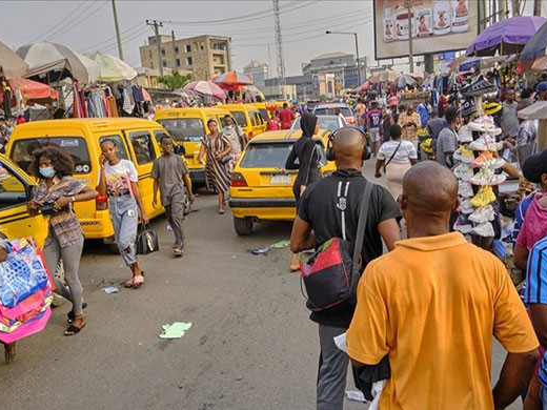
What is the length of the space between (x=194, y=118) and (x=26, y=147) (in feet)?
18.8

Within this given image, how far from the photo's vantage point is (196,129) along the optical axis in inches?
491

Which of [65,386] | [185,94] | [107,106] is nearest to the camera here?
[65,386]

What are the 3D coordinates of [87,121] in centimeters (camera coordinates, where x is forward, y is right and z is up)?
(726, -270, 122)

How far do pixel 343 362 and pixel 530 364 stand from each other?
1.14 metres

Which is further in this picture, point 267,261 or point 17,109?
point 17,109

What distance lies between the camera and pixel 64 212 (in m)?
4.93

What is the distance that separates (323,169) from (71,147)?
150 inches

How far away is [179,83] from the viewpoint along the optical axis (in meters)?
51.7

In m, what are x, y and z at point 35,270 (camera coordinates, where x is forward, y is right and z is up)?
(4.14, -1.98, -0.55)

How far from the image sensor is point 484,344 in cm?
183

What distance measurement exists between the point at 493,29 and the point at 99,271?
503 inches

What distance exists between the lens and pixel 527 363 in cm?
186

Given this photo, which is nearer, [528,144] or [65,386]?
[65,386]

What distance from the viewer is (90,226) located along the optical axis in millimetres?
7104

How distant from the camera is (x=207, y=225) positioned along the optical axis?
9303 mm

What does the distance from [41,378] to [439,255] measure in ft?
12.0

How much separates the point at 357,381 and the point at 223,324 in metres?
3.16

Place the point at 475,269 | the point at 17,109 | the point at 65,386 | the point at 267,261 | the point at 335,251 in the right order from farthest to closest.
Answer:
the point at 17,109
the point at 267,261
the point at 65,386
the point at 335,251
the point at 475,269

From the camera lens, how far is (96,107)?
13183 millimetres

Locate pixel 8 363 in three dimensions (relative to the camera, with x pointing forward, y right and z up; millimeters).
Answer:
(4399, -2342, -1401)

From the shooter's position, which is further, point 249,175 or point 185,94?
point 185,94

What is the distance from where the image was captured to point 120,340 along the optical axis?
4.82m
